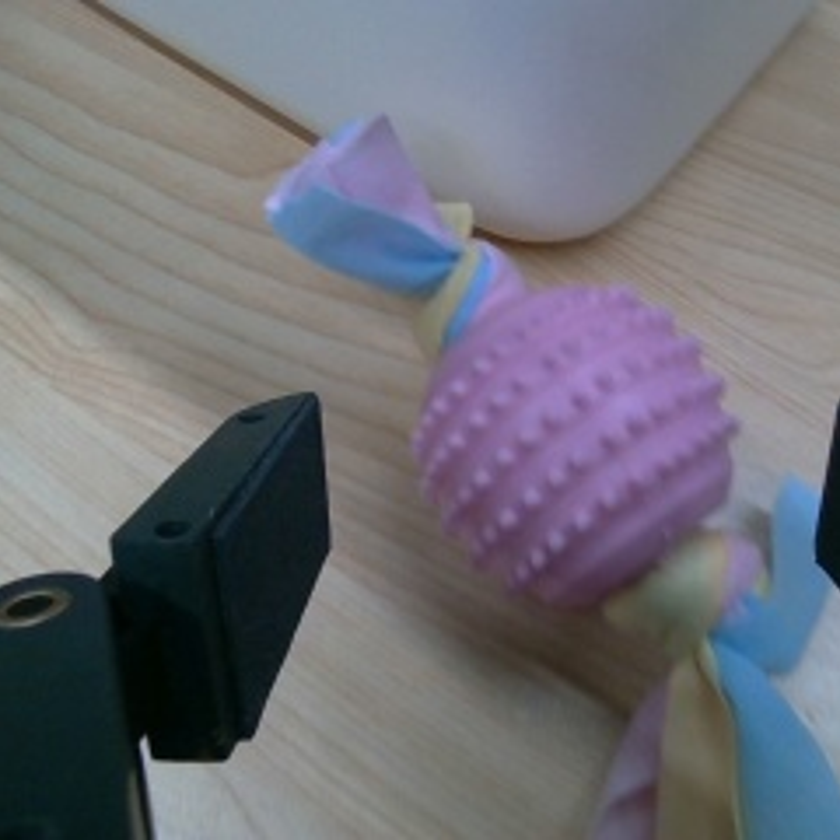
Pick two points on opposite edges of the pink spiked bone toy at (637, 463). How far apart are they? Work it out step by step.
Real size ≈ 4.5 cm
Edge pixels: (475, 548), (726, 417)
Size in pixels = √((726 - 475)² + (548 - 417)²) = 283 px
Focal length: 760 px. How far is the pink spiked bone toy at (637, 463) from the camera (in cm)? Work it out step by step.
Depth = focal length · real size / size in pixels = 760 · 4.5 / 283 = 12.1 cm
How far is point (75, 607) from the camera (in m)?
0.064
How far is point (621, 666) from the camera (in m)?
0.151
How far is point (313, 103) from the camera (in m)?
0.183
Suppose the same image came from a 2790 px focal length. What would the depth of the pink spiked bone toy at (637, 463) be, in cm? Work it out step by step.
Depth = focal length · real size / size in pixels = 2790 · 4.5 / 283 = 44.4 cm
